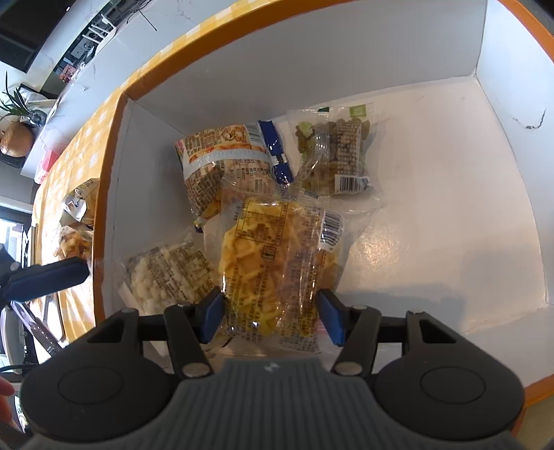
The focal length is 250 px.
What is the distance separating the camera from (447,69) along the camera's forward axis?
15.1 centimetres

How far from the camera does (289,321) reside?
139 millimetres

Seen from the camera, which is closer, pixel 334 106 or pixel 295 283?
pixel 295 283

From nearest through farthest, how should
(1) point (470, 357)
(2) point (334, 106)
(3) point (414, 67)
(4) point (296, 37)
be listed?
(1) point (470, 357) → (4) point (296, 37) → (3) point (414, 67) → (2) point (334, 106)

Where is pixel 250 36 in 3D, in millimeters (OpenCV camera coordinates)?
(-15, -128, 133)

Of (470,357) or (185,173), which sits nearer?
(470,357)

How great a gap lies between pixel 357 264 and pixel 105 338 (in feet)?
0.532

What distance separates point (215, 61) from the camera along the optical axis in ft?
0.492

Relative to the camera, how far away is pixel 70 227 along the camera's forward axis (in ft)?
0.906

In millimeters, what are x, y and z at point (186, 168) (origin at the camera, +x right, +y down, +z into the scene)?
(-67, -50, 186)

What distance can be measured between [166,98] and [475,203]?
0.830 feet

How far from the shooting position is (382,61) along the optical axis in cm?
15.6

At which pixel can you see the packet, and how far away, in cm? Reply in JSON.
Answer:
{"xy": [79, 204], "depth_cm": 25.7}

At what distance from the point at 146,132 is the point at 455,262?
0.842 feet

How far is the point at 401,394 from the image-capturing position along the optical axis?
0.048 metres

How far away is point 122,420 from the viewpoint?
0.128 feet

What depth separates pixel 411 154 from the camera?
0.576 feet

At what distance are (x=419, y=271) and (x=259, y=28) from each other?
0.640 feet
